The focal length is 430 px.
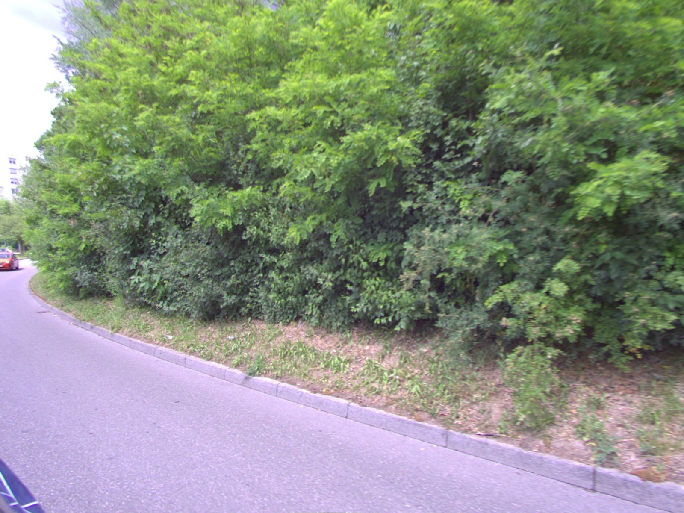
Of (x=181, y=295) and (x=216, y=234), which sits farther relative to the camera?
(x=181, y=295)

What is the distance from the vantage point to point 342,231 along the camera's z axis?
4.81 meters

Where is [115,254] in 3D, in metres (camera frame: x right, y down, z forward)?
(-4.65, -0.04, 8.64)

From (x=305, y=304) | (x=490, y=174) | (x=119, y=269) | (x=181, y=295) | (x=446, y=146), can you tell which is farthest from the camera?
(x=119, y=269)

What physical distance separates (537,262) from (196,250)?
5.15 metres

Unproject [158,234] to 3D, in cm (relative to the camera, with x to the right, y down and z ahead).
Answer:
(-331, -39, 762)

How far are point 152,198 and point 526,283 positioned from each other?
647 centimetres

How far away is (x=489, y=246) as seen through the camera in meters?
3.61

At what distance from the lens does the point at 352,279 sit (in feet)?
16.5

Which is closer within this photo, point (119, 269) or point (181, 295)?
point (181, 295)

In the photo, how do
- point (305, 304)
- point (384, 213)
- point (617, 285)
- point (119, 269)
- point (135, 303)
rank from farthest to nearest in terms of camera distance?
point (135, 303) → point (119, 269) → point (305, 304) → point (384, 213) → point (617, 285)

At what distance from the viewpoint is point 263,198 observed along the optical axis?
228 inches

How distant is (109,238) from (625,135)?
1022 cm

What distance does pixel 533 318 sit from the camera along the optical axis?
3.84 meters

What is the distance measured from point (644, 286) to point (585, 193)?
76 centimetres

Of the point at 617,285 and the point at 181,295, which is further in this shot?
the point at 181,295

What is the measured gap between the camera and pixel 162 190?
777 cm

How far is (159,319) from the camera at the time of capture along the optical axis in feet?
26.2

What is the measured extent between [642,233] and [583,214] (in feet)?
1.44

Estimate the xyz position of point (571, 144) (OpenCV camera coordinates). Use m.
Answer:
(1.55, -0.73, 2.91)

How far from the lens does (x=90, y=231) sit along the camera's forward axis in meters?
9.68

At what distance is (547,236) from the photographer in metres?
3.44

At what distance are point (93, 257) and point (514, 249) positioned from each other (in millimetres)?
10213
